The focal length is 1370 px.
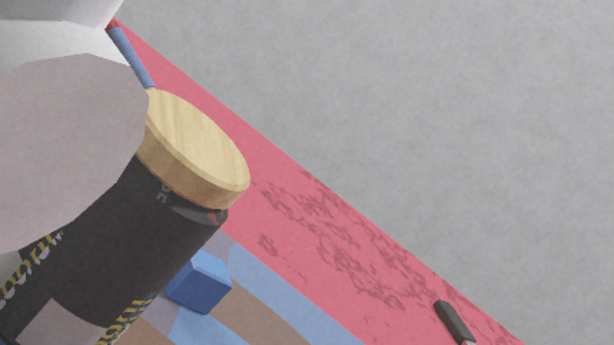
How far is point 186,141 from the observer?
1.863ft

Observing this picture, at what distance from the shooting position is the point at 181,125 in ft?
1.892

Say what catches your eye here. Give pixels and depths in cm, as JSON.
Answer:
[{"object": "pen", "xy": [129, 53], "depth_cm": 94.5}, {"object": "plug", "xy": [457, 327], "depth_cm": 99.5}, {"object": "block", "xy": [199, 284], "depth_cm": 72.9}, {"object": "jar", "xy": [118, 244], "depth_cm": 56.4}]

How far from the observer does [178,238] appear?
568 millimetres

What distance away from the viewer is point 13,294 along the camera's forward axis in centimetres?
58.1

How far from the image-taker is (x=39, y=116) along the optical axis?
44.5 cm

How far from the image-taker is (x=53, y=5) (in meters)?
0.436

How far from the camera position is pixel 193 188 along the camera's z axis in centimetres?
55.7
